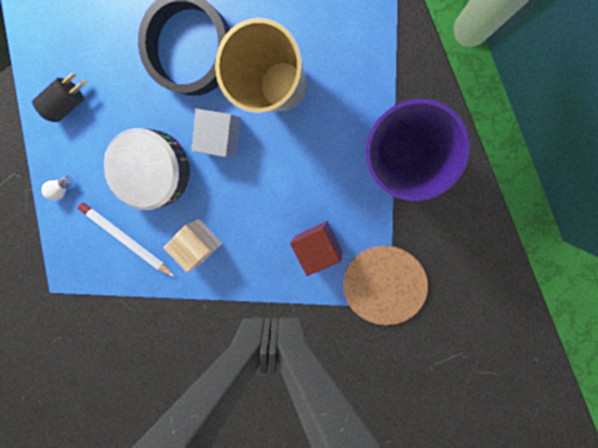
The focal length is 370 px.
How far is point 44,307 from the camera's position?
0.486 meters

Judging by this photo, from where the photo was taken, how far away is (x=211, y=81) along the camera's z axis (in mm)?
369

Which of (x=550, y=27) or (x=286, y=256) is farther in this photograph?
(x=550, y=27)

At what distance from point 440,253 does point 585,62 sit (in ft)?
1.635

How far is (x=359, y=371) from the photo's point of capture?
429mm

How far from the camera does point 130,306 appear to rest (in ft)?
1.521

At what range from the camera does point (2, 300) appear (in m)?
0.496

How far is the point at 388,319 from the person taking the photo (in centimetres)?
40.5

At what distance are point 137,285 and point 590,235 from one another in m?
0.947

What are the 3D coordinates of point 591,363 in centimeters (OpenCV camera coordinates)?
(82.9, 39.6, 106.0)

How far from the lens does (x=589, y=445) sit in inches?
15.75

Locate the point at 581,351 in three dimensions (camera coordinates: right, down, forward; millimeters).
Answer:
(798, 362, 1059)

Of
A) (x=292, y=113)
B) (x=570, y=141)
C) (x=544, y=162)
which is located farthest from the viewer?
(x=544, y=162)

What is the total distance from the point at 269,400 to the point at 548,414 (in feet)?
1.014

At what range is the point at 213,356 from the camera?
0.458m

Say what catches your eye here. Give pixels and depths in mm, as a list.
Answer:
- coaster [384,285]: 398 mm
- can [146,168]: 385 mm
- cup [417,149]: 366 mm
- block [215,133]: 369 mm

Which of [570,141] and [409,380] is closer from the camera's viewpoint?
[409,380]

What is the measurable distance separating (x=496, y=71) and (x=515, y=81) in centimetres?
8.9
